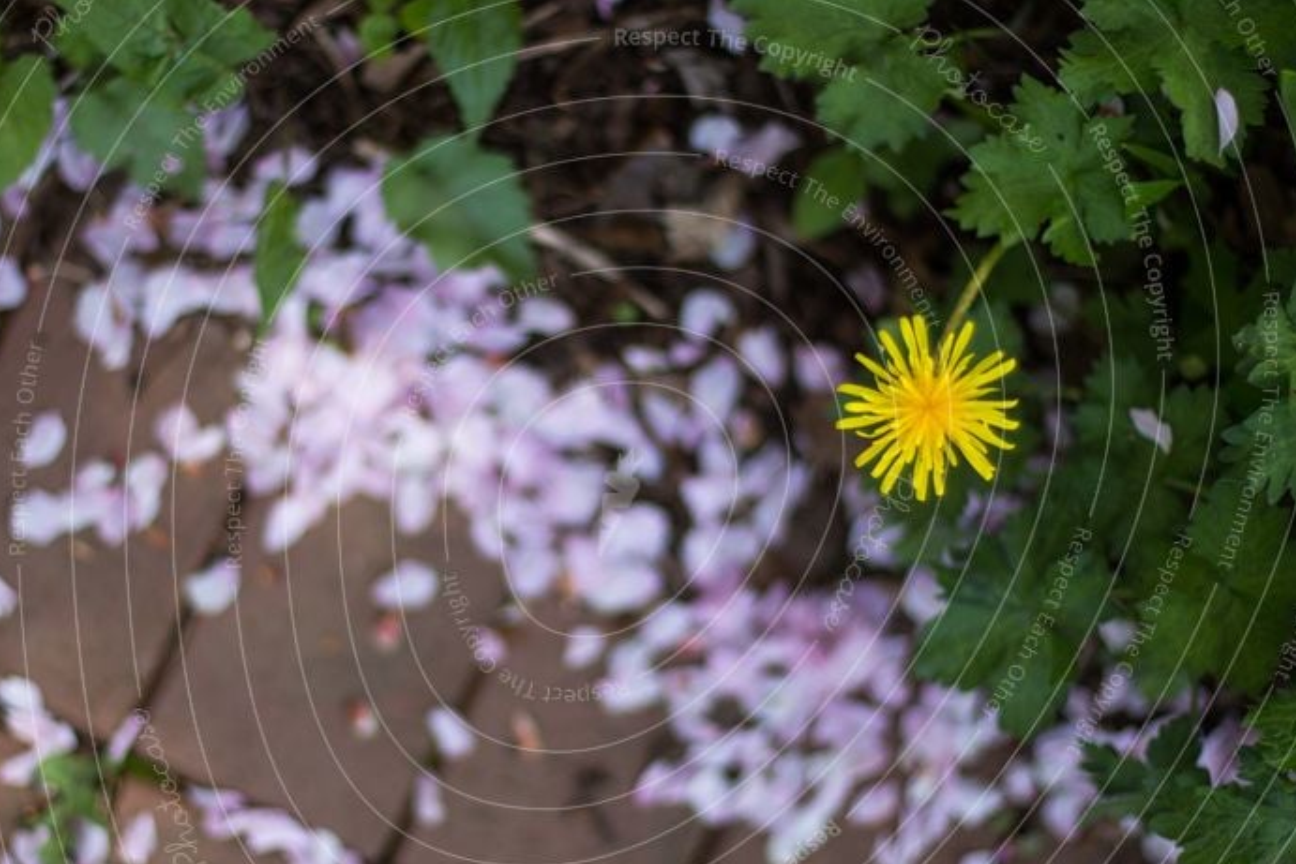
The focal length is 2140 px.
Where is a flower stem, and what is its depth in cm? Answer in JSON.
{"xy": [976, 285], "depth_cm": 56.5}
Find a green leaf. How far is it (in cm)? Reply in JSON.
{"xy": [1221, 812], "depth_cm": 54.3}
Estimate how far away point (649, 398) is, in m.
0.620
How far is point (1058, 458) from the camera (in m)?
0.600
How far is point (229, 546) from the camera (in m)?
0.627
